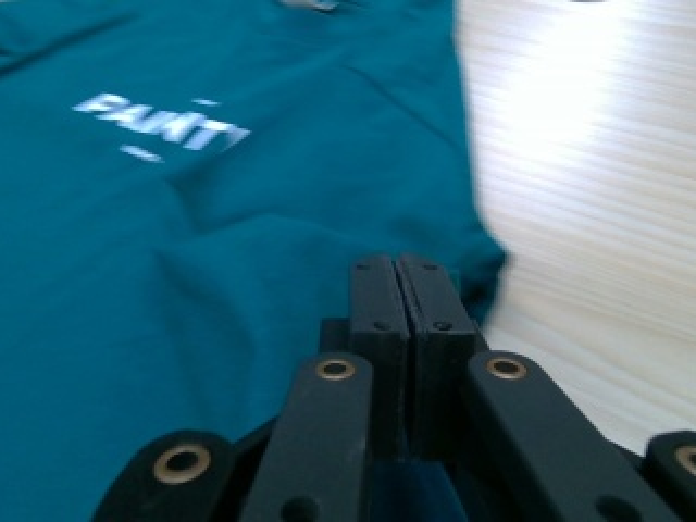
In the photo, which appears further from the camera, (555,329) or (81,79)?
(81,79)

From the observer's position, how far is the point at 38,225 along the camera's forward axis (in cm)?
23.3

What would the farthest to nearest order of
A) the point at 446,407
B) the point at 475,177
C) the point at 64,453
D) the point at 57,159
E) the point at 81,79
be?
the point at 81,79
the point at 57,159
the point at 475,177
the point at 64,453
the point at 446,407

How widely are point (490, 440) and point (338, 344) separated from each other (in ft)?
0.118

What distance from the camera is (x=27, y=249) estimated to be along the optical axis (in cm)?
22.5

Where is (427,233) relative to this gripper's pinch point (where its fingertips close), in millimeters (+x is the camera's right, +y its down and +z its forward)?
(24, -18, 81)

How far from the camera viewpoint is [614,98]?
9.82 inches

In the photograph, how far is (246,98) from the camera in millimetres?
271

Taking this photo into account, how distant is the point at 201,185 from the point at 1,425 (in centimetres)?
12.7

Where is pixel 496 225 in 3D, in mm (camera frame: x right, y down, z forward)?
(65, -16, 207)

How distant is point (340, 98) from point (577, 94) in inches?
5.06

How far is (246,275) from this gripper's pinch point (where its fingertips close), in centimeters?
9.7

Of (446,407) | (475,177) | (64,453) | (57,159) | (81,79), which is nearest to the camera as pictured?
(446,407)

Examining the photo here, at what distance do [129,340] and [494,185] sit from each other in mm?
172

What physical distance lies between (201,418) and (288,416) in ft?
0.389

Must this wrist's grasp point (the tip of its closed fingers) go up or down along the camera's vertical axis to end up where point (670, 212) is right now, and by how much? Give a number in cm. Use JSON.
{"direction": "up", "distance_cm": 2.8}

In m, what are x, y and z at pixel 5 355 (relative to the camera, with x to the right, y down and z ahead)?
(-0.139, 0.039, 0.191)

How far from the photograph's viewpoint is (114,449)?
0.533ft

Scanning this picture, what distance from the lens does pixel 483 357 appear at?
75 millimetres

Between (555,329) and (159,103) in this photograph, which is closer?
(555,329)

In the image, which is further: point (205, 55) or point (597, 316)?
point (205, 55)

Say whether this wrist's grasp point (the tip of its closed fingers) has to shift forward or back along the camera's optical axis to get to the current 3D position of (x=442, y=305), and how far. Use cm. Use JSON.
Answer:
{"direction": "back", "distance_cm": 2.4}

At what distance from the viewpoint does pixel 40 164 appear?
10.23 inches

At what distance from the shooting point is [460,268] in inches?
7.09

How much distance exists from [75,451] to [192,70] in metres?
0.230

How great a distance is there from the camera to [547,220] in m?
0.206

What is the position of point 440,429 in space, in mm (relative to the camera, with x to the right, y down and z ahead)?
(16, 29, 81)
